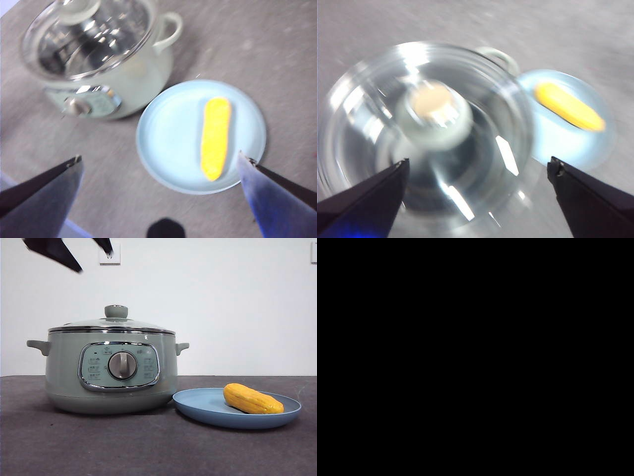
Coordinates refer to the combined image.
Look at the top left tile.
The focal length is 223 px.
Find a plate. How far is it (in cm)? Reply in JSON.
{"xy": [169, 134], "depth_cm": 38.4}
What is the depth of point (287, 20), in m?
0.461
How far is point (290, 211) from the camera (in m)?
0.089
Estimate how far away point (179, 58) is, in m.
0.475
